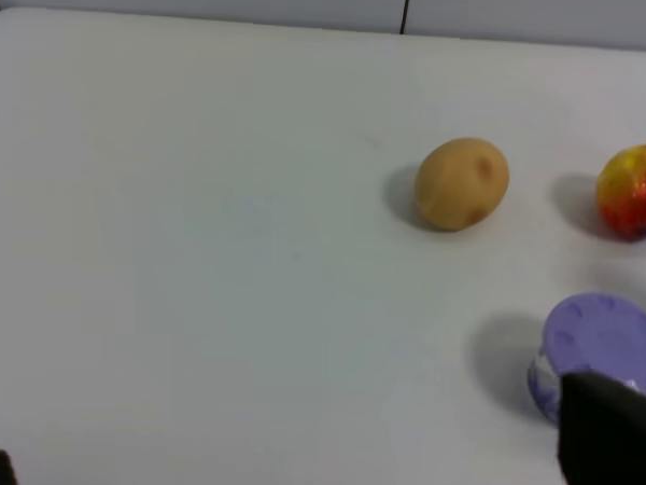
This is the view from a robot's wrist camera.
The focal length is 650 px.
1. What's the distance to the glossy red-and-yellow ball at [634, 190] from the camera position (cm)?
43.0 centimeters
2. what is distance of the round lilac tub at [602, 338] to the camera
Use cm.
33.0 centimeters
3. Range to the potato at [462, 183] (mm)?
437 millimeters
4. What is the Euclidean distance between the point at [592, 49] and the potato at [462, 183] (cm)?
33.2 centimeters
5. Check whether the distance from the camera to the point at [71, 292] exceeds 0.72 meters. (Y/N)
N
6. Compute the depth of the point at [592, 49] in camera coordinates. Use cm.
66.9 centimeters
